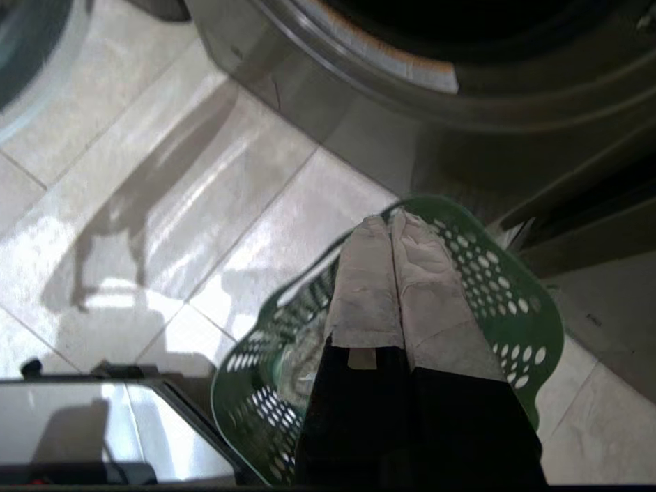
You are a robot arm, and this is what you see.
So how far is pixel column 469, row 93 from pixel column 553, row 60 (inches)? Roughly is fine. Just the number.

4

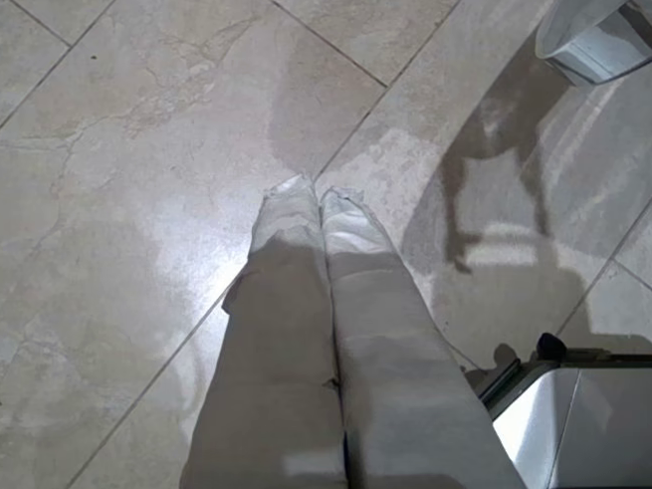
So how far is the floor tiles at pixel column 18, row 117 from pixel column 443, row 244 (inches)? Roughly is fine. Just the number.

22

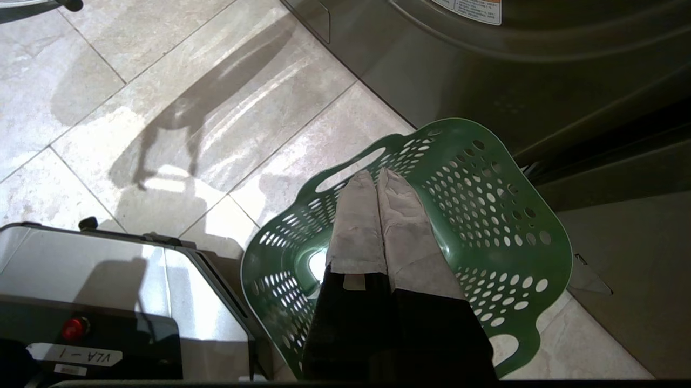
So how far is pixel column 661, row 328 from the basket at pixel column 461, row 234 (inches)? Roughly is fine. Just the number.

14

